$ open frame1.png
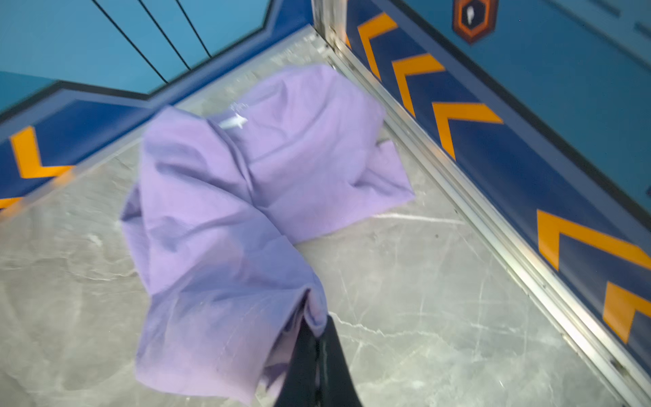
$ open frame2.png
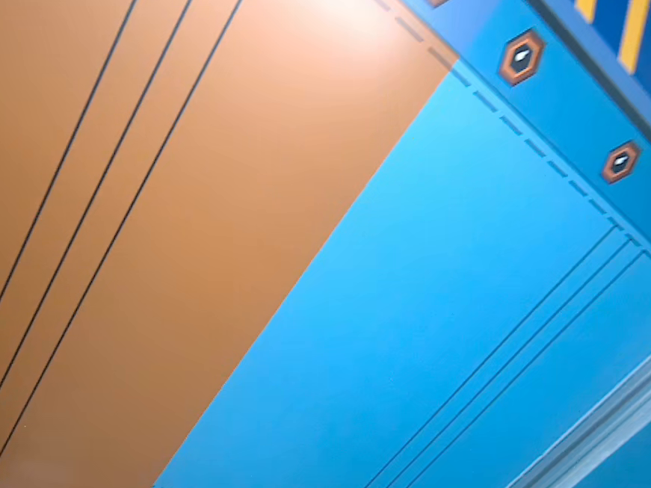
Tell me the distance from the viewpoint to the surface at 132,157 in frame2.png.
About 17.4 inches.
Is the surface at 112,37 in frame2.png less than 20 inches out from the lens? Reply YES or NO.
YES
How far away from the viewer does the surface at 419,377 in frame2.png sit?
Depth: 28.1 inches.
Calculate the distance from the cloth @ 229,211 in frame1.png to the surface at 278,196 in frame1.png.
It's about 2.3 inches.
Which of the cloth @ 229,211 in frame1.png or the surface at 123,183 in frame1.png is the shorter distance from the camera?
The cloth @ 229,211 in frame1.png, by the look of it.
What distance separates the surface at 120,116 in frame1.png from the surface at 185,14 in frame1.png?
I'd say 6.5 inches.
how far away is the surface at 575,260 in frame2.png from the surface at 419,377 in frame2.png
I get 9.2 inches.
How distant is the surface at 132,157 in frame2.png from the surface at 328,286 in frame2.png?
Best guess: 10.3 inches.
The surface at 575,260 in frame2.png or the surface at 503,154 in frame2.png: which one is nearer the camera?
That would be the surface at 503,154 in frame2.png.
